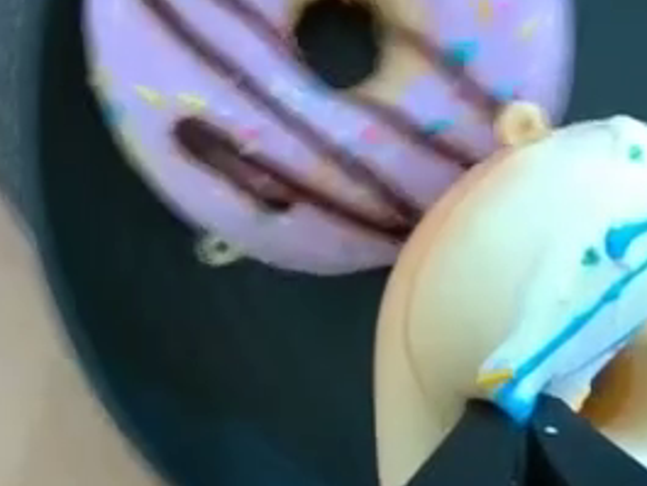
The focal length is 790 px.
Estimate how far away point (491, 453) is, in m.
0.085
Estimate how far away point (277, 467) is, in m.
0.177
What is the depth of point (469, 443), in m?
0.088
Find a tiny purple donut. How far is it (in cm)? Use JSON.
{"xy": [301, 167], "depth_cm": 15.2}
